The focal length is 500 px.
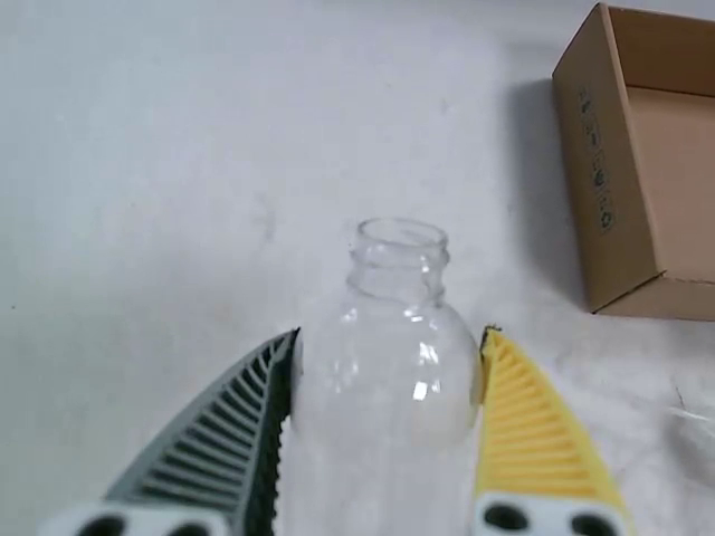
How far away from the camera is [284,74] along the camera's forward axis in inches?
11.55

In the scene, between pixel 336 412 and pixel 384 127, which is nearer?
pixel 336 412

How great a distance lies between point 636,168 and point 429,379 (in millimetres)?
159

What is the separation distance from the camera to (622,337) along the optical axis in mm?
240

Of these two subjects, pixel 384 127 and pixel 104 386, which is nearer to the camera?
pixel 104 386

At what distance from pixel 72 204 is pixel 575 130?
10.21 inches

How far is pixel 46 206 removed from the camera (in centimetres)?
23.8

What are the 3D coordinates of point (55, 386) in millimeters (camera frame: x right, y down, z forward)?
(-122, 47, 203)

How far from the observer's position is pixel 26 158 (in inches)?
9.80

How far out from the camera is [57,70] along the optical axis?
0.906 ft

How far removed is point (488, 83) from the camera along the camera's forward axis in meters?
0.309

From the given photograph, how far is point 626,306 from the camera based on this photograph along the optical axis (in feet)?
0.762

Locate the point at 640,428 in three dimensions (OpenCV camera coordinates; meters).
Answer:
(0.123, 0.069, 0.221)

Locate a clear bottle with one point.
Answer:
(397,280)

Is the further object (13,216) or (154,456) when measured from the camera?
(13,216)

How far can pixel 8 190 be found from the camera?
24.0 centimetres

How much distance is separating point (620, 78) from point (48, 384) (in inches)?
11.26

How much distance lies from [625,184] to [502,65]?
0.130 meters
